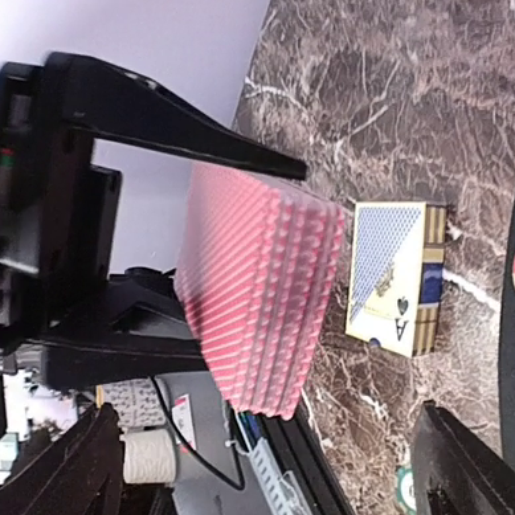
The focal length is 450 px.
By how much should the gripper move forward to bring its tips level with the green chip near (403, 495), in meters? 0.074 m
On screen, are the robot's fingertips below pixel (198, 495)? no
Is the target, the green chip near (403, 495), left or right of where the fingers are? right
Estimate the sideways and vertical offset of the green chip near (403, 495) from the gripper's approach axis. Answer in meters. right 0.087 m, down 0.183 m
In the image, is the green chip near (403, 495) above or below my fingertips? below
